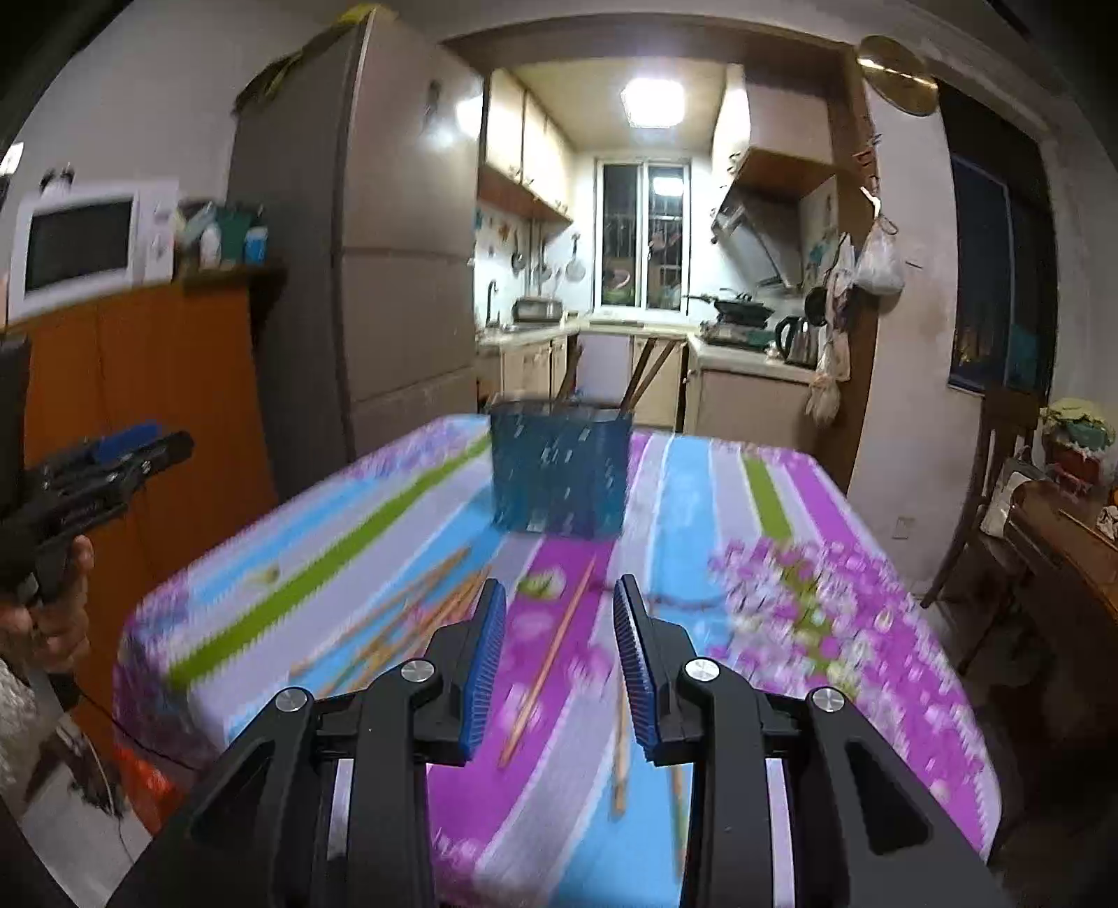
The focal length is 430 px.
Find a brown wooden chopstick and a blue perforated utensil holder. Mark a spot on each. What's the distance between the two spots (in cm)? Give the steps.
Brown wooden chopstick: pixel (568, 616), depth ~ 34.7 cm
Blue perforated utensil holder: pixel (560, 458), depth ~ 43.6 cm
Gap in the image plane ~ 13.5 cm
Depth gap = 43.6 - 34.7 = 8.9 cm
Straight-line distance = sqrt(gap in the image plane**2 + depth gap**2) = sqrt(13.5**2 + 8.9**2) = 16.2 cm
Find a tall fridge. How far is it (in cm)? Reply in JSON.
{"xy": [358, 158], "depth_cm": 68.6}
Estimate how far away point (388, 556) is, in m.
0.427
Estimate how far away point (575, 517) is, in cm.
45.8
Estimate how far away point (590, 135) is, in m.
2.536
